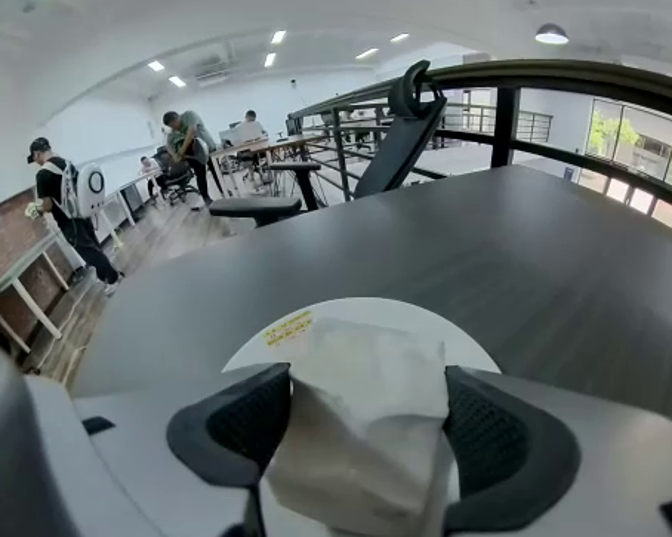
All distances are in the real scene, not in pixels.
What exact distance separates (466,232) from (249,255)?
0.827 feet

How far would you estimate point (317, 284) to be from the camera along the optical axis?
203 mm

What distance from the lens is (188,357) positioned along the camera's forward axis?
0.16 metres

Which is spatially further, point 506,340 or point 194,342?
point 194,342

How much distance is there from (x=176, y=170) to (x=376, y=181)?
15.839 ft

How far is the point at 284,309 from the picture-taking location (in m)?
0.19

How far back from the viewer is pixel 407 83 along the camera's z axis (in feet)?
1.62

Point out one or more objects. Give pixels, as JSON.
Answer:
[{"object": "tissue", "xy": [358, 440]}]

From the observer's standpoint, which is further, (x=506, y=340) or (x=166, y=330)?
(x=166, y=330)

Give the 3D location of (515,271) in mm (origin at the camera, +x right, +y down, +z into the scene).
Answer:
(162, 4, 165)

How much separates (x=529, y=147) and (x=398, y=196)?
48.8 centimetres

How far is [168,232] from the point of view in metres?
2.80

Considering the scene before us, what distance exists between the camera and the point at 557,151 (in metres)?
0.34

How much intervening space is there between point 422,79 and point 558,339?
2.427 feet

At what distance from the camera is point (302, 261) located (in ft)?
0.77

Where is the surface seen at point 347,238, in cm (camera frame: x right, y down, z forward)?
(1.2, -3.4, 25.2)

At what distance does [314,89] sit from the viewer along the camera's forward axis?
5472 millimetres

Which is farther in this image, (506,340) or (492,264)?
(492,264)
